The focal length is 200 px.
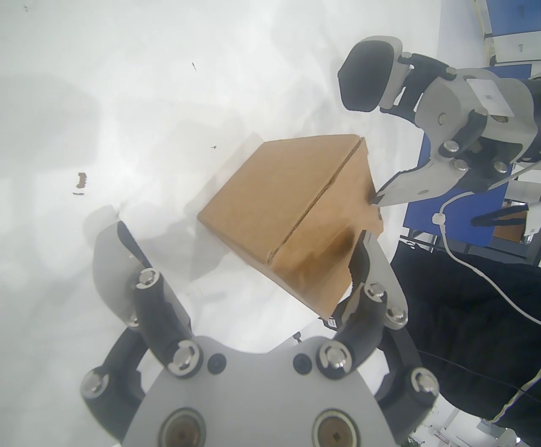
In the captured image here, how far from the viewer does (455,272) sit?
565 mm

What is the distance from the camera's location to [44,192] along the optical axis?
9.0 centimetres

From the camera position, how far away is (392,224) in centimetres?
39.2

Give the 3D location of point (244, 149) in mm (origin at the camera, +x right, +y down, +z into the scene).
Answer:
(-14, -55, 151)

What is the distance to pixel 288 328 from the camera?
0.834 ft

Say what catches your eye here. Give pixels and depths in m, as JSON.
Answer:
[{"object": "small brown scrap", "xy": [81, 180], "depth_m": 0.098}]

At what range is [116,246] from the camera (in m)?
0.081

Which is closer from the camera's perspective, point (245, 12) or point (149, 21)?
point (149, 21)

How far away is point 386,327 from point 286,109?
6.42 inches

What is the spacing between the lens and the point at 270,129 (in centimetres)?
16.0

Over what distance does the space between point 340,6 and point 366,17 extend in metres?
0.049

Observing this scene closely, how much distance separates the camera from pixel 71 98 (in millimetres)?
87

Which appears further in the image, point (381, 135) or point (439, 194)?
point (381, 135)

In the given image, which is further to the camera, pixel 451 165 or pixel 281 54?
pixel 281 54

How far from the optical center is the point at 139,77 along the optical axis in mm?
101

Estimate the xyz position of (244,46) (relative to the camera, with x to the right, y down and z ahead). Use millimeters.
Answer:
(-12, -118, 130)

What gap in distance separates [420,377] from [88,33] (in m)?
0.194

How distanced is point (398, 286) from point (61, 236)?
6.48 inches
